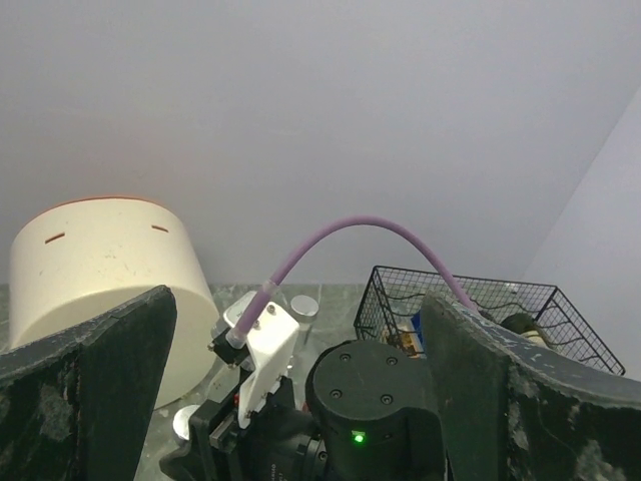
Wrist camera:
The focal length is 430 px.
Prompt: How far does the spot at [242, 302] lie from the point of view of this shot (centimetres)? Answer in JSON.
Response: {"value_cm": 28.7}

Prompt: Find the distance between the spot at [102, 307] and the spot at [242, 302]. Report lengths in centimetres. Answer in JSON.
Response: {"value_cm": 22.2}

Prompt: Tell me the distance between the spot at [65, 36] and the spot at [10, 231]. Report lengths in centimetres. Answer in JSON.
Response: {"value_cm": 32.3}

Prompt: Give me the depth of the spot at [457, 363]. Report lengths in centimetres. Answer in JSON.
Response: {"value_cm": 11.3}

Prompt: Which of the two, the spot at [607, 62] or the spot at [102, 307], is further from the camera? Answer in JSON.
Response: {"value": "spot at [607, 62]"}

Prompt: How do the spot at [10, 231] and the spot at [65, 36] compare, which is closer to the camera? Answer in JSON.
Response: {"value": "spot at [65, 36]"}

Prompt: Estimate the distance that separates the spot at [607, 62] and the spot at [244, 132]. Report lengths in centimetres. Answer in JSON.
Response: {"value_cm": 65.8}

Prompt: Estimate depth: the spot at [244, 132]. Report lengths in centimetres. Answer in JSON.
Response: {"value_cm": 67.9}

